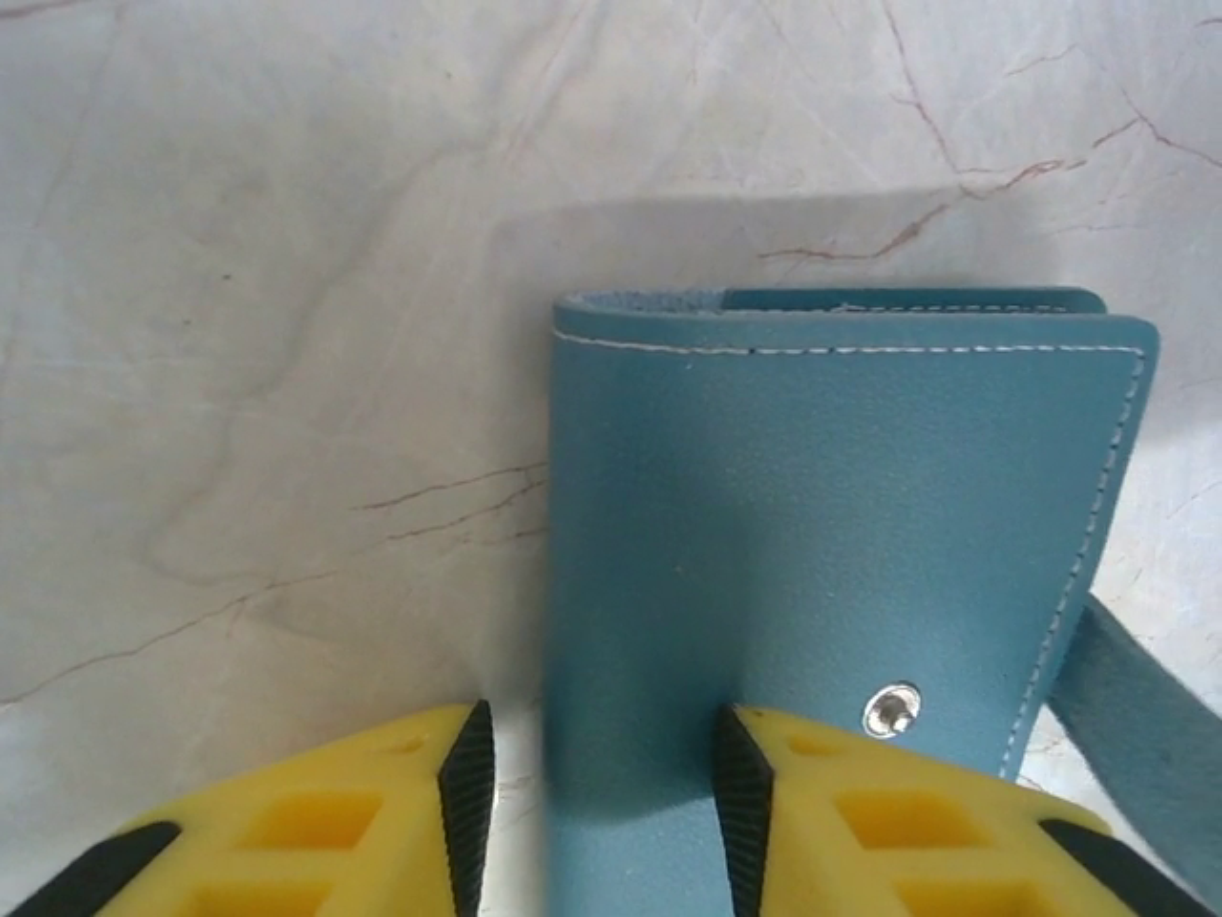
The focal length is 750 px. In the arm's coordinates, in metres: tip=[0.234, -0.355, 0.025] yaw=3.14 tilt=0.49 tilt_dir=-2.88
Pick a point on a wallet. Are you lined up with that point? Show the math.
Wallet: pixel (821, 574)
Going straight down, the gripper lands at: (606, 744)
Error right in the picture ~ 0.023 m
Error up in the picture ~ 0.023 m
Picture right, in the arm's axes = (cos(yaw), sin(yaw)) = (cos(3.14), sin(3.14)) = (-1.000, 0.002)
Picture up, in the arm's axes = (-sin(yaw), cos(yaw)) = (-0.002, -1.000)
Move = error right * picture right + error up * picture up = 0.023 * (-1.000, 0.002) + 0.023 * (-0.002, -1.000) = (-0.023, -0.023) m
Target = tip + move = (0.234, -0.355) + (-0.023, -0.023) = (0.211, -0.378) m
Length of the move = sqrt((-0.023)**2 + (-0.023)**2) = 0.033 m
Lined up (within 0.02 m)? 0.033 >= 0.02, so no
